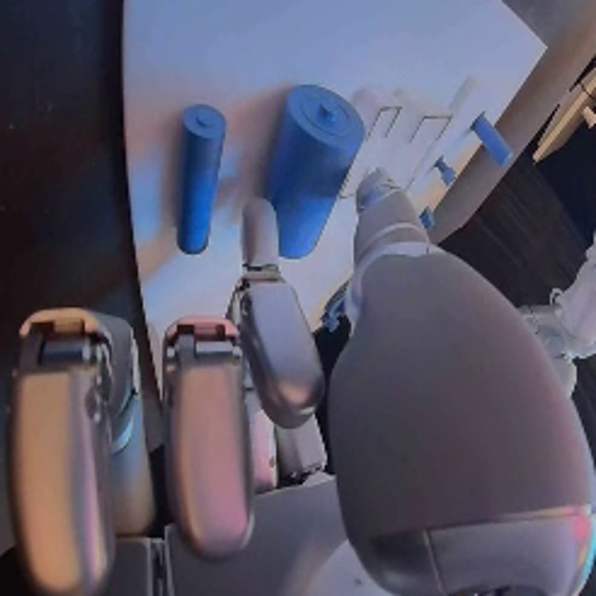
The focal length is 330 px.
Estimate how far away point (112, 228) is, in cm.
11.3
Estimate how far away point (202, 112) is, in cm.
9.3
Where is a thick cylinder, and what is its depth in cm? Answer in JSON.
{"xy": [313, 165], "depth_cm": 12.1}
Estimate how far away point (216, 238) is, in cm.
16.4
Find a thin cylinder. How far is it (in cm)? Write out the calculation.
Position in the image: (197, 175)
Edges: (198, 253), (203, 105)
Apparent size = √((203 - 198)² + (253 - 105)²) = 148 px
True size ≈ 4.8 cm
Depth = focal length · true size / apparent size = 330 · 4.8 / 148 = 10.7 cm
